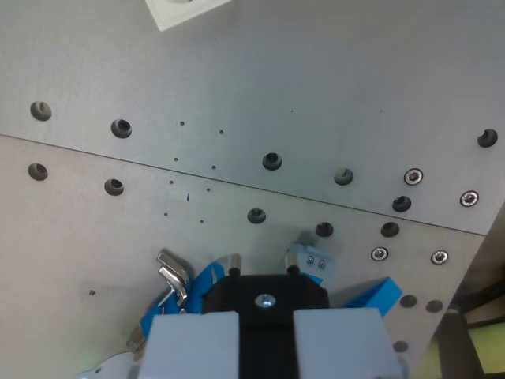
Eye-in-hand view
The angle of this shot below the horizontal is 63°.
